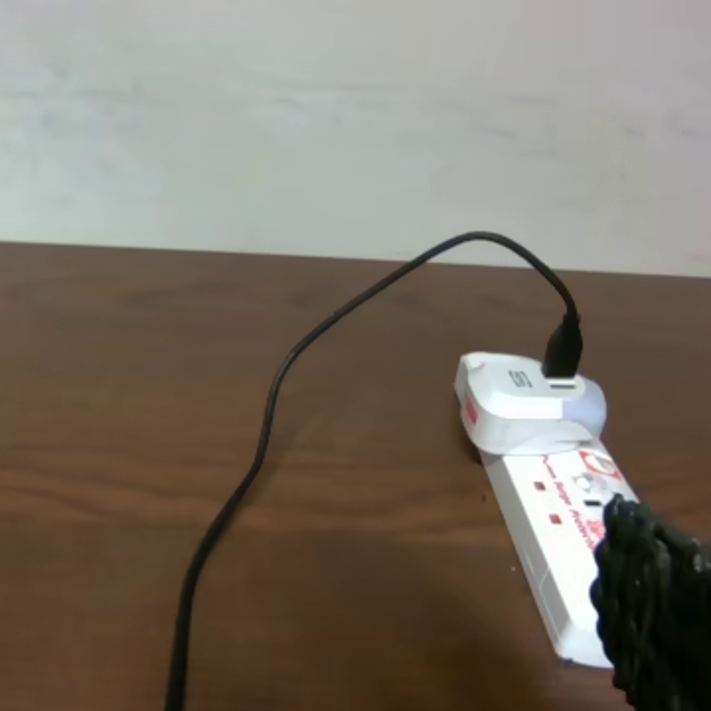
Ignore everything else; how wide is the white plug at (x=532, y=415)?
Answer:
roughly 5.0 cm
the depth at the small black plug at (x=561, y=356)?
Answer:
roughly 33.5 cm
What size is the white plug at (x=532, y=415) along its longest edge?
Answer:
roughly 7.1 cm
Need depth of the white plug at (x=532, y=415) from the camera.
Answer:
roughly 32.3 cm
